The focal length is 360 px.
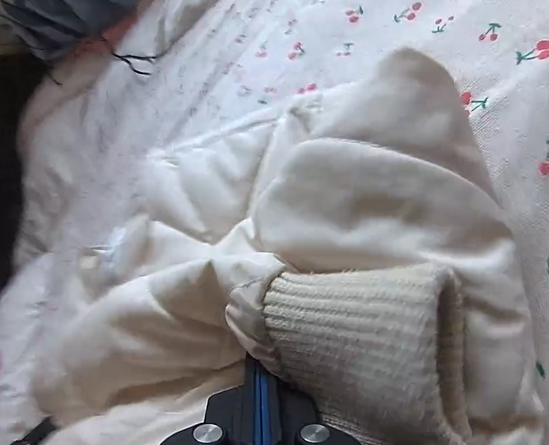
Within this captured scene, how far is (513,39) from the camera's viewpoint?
4.51 inches

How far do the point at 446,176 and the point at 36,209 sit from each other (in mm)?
882

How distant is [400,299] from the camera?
7.7 centimetres

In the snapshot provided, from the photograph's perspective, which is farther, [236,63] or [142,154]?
[142,154]

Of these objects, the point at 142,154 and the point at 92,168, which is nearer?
the point at 142,154

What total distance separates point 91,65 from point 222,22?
53.6 centimetres

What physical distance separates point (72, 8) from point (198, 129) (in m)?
0.733

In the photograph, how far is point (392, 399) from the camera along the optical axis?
0.073 meters

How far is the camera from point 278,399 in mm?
89

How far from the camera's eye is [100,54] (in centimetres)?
73.2

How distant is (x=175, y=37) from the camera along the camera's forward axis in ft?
1.601

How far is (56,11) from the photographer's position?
2.217ft

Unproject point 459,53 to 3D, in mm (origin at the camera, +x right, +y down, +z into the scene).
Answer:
(86, -82, 138)

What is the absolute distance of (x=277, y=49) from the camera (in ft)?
0.863

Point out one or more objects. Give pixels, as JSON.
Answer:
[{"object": "jacket", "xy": [154, 335]}]

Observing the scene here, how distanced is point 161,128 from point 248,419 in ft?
1.332

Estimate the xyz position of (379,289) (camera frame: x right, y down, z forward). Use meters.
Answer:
(0.025, 0.015, 0.082)
